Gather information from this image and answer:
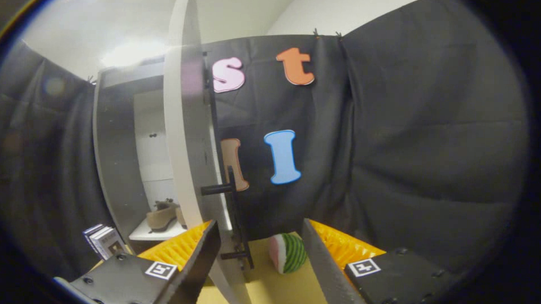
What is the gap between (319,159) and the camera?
3.047 feet

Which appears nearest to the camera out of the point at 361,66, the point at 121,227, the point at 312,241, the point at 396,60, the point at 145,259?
the point at 145,259

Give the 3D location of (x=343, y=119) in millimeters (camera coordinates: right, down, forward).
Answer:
(399, -203, 940)

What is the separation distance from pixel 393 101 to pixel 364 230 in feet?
2.644

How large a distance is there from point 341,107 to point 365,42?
46.7cm

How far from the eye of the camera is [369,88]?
81.0cm

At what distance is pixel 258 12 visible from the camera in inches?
59.61

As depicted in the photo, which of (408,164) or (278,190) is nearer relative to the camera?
(408,164)

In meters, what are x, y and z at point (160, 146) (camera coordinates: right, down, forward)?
(-0.462, -0.024, 0.684)

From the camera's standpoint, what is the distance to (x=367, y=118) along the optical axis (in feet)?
2.791

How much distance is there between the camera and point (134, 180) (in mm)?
573

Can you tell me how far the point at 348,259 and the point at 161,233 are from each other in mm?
575

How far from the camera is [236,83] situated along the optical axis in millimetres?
881

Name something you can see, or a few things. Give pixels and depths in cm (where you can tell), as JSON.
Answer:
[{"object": "white shelf", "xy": [146, 233], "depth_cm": 43.6}, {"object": "tan shoe", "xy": [163, 215], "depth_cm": 50.2}, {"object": "pale wooden floor", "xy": [282, 295]}, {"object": "white cabinet door", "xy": [186, 137]}]

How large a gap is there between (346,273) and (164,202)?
0.684 meters

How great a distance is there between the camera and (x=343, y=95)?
910 mm

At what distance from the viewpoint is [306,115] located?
3.006ft
